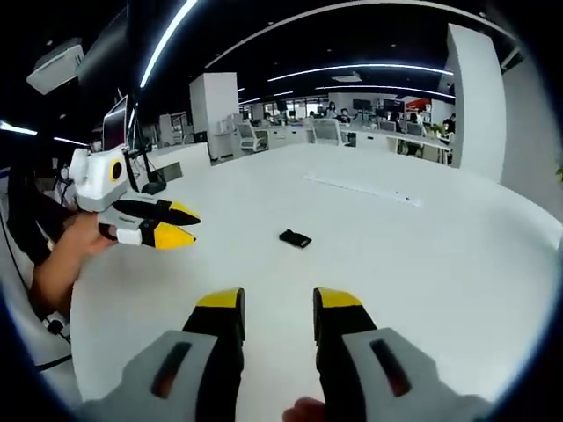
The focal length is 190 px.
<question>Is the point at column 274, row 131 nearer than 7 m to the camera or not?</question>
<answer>Yes</answer>
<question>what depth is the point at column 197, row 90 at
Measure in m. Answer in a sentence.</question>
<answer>The estimated depth of the point at column 197, row 90 from the camera is 3.97 m.</answer>
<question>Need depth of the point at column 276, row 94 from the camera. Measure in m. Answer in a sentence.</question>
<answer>The camera's distance to the point at column 276, row 94 comes out to 5.07 m.</answer>
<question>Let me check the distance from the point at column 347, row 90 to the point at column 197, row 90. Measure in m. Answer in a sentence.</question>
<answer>Between the point at column 347, row 90 and the point at column 197, row 90, the distance is 4.32 m.</answer>
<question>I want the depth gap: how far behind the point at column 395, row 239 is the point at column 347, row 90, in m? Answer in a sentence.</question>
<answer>The depth of the point at column 347, row 90 exceeds that of the point at column 395, row 239 by 4.24 m.</answer>
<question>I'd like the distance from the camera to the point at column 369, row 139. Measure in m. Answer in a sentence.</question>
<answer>The image puts the point at column 369, row 139 at a depth of 1.93 m.</answer>
